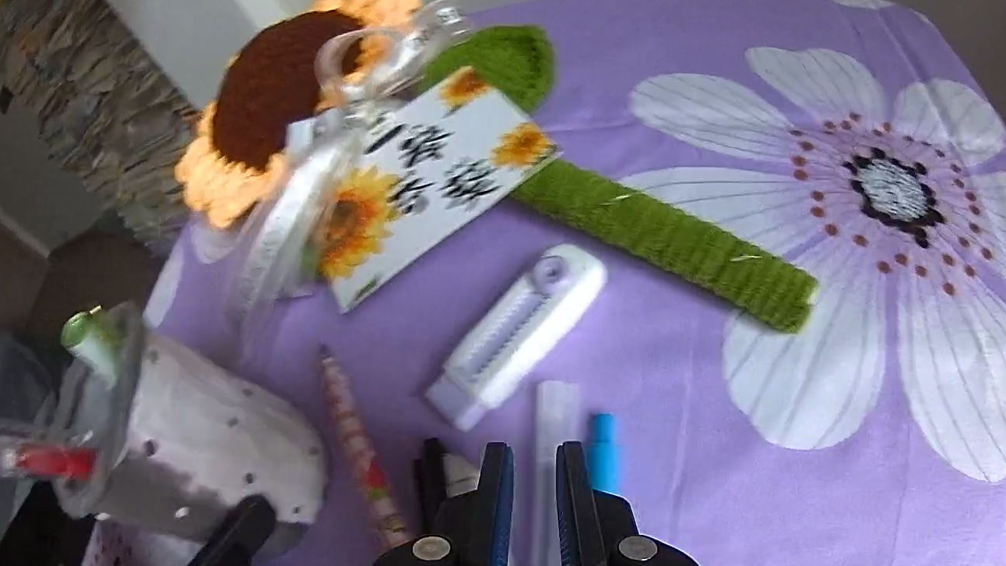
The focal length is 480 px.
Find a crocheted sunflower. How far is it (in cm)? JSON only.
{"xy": [269, 111], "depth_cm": 22.8}
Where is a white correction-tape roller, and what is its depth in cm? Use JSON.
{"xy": [517, 335], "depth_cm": 16.7}
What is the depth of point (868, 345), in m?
0.143
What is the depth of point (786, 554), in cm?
12.3
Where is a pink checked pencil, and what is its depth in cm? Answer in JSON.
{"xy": [359, 445], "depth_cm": 17.2}
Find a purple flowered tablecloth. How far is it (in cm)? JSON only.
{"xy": [814, 500], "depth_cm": 12.8}
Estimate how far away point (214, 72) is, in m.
0.524
